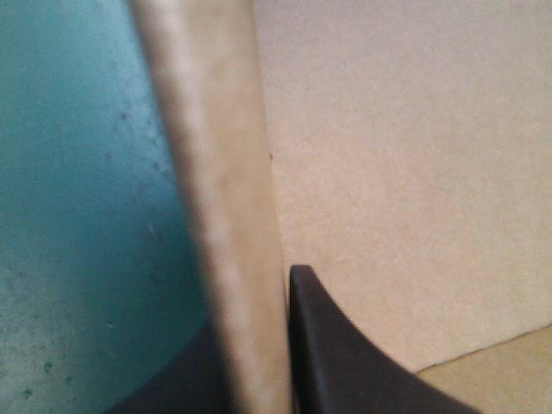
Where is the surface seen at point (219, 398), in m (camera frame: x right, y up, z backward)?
(-0.008, -0.030, -0.061)

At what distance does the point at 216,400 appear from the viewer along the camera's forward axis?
61mm

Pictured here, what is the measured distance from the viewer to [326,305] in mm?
92

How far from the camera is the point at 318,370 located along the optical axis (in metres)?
0.069

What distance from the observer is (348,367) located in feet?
0.229

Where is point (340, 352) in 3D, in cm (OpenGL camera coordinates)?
(1.2, -2.9, -7.5)

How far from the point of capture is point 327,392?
0.206ft

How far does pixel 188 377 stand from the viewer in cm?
6.8

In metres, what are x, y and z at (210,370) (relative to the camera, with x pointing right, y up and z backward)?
(-0.010, -0.030, -0.070)

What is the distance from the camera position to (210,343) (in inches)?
3.12

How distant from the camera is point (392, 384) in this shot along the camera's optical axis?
2.54 inches

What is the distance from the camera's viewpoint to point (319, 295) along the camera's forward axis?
97 mm
